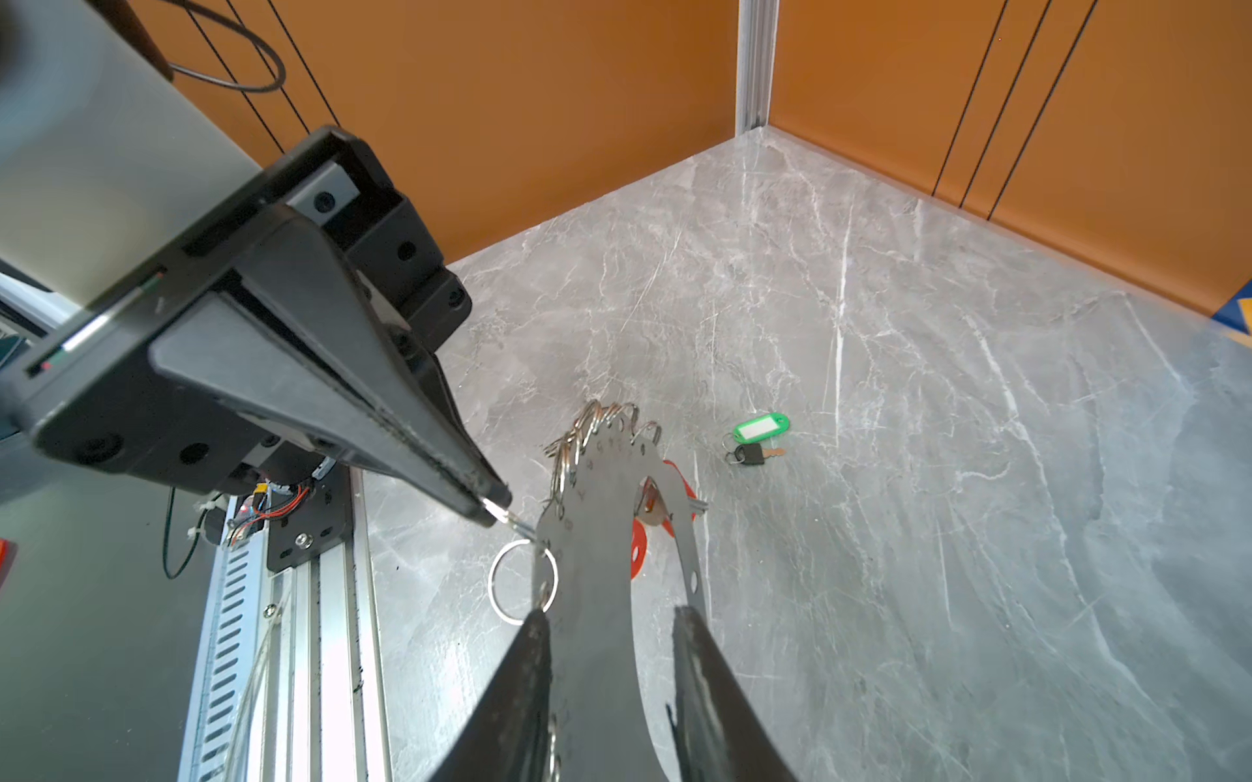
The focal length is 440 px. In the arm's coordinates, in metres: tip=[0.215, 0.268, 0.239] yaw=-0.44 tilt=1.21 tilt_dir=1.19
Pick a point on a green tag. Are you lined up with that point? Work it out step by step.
Green tag: pixel (771, 425)
Spot straight below the gripper: (618, 649)
Gap right in the picture ≈ 0.108 m
Gap up in the picture ≈ 0.198 m
Picture right, in the arm's axes = (cos(yaw), sin(yaw)) = (cos(-0.44), sin(-0.44)) = (0.905, -0.426)
Picture up, in the arm's axes = (-sin(yaw), cos(yaw)) = (0.426, 0.905)
Move = gap right * picture right + gap up * picture up = 0.108 * (0.905, -0.426) + 0.198 * (0.426, 0.905) = (0.182, 0.133) m
Goal = tip + move = (0.215, 0.268) + (0.182, 0.133) = (0.397, 0.401) m
Distance to move = sqrt(0.182^2 + 0.133^2) = 0.225 m
Lined up (within 0.02 m)? 0.225 >= 0.02, so no
